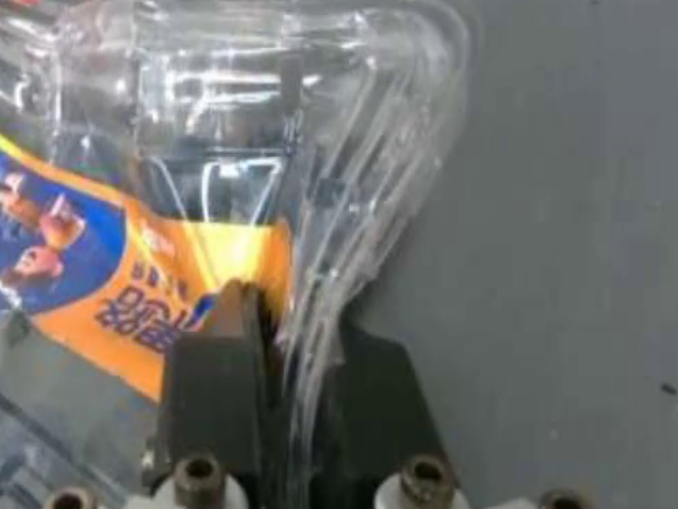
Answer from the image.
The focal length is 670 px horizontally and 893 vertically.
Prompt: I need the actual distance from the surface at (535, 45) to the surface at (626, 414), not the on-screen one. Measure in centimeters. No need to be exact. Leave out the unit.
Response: 7

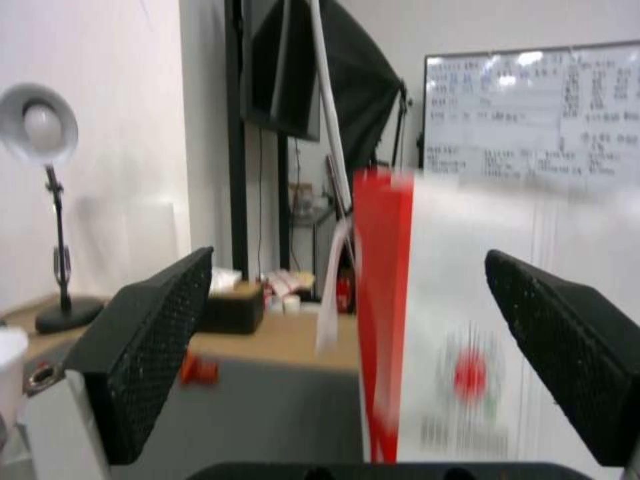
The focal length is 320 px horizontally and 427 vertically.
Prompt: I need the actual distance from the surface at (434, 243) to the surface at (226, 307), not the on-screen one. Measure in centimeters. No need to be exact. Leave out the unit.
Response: 64

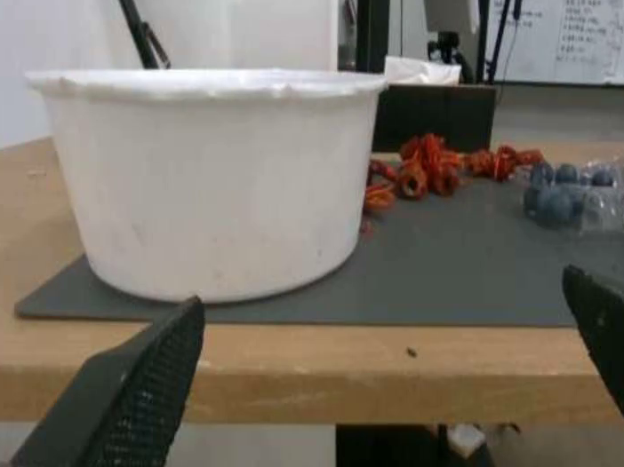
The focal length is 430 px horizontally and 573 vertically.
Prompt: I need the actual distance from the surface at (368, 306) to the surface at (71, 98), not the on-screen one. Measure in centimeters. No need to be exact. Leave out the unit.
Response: 17

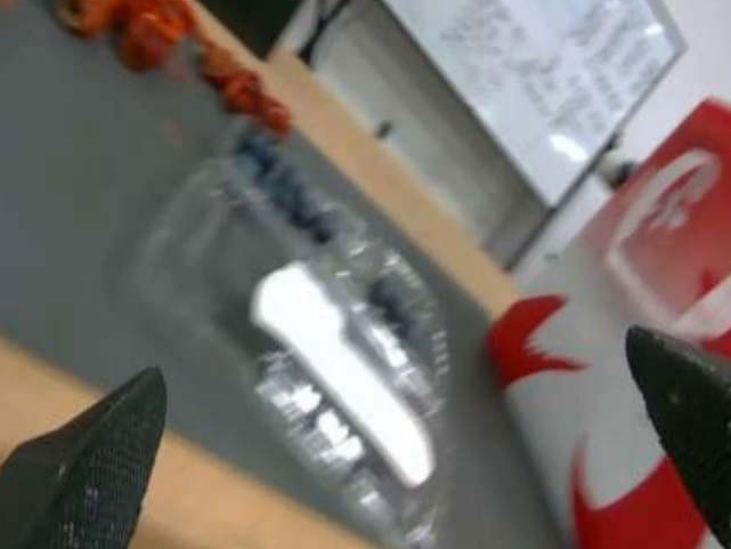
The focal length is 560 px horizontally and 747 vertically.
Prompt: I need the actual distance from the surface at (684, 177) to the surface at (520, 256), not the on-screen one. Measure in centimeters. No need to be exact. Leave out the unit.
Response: 304

